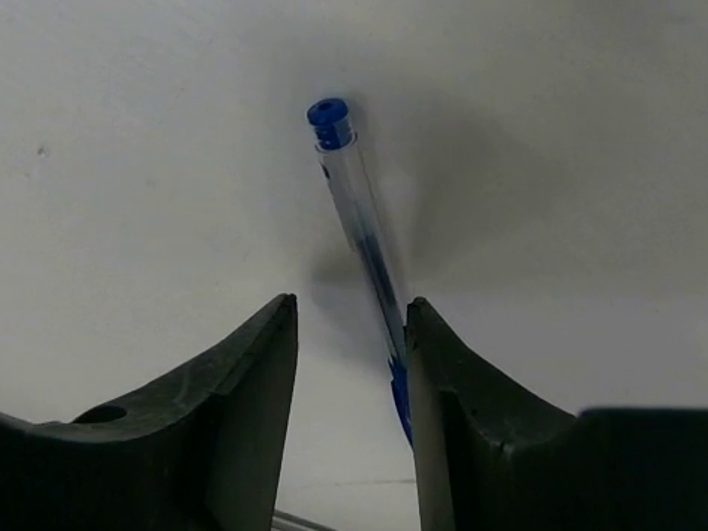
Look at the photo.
Give me the depth of point (133, 187). Give it in centimetres. Tell me briefly.
It's about 14.1 centimeters away.
Depth-wise, which is further back, point (609, 162) or point (71, 299)? Tell me briefly.
Point (71, 299), by depth.
6 centimeters: is point (312, 202) farther than that from the camera?
yes
